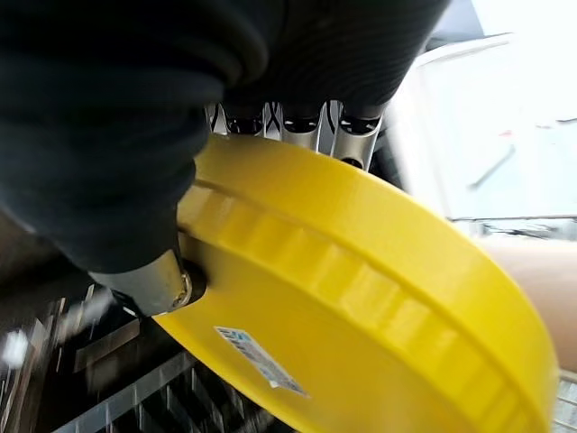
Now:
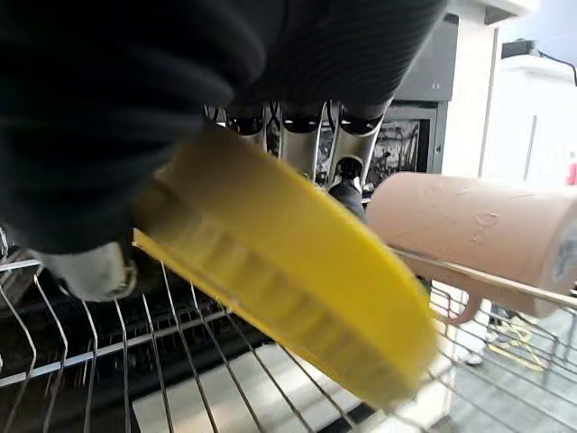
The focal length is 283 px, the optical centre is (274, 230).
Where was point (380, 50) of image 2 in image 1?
on the gripper
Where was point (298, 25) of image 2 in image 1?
on the gripper
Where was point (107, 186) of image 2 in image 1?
on the gripper
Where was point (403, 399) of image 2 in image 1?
out of view
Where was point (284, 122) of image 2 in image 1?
on the gripper
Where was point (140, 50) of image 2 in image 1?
on the gripper
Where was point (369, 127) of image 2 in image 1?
on the gripper
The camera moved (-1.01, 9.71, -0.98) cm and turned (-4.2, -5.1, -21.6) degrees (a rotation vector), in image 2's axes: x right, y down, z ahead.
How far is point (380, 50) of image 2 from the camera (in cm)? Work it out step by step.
Same point in image 1: it moves with the camera, so can't triangulate
Depth ≈ 7.1 cm
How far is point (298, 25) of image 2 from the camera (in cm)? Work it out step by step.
Same point in image 1: it moves with the camera, so can't triangulate
Depth ≈ 6.5 cm
